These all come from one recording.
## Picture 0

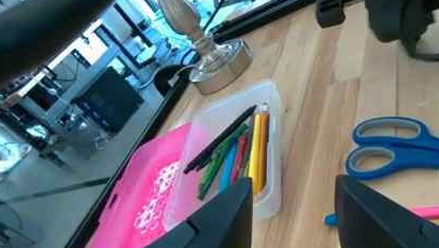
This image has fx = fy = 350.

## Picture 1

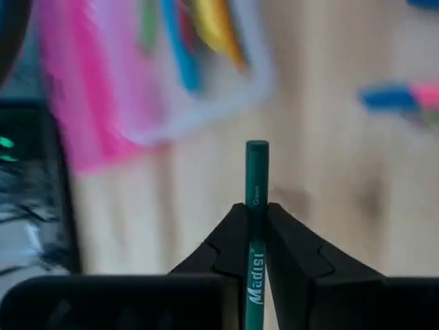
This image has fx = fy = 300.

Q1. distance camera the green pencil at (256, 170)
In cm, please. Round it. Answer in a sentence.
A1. Its depth is about 10 centimetres.

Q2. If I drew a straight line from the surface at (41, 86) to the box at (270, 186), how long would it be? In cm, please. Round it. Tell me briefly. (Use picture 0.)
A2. Just about 376 centimetres.

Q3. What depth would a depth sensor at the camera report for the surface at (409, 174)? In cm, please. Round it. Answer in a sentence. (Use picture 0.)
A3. I'd say 28 centimetres.

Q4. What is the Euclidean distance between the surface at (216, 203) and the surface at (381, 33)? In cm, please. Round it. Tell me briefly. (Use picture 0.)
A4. Close to 29 centimetres.

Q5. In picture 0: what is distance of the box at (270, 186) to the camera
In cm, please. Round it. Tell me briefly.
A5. About 33 centimetres.

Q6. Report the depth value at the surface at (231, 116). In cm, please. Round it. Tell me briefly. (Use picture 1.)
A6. Estimated at 22 centimetres.

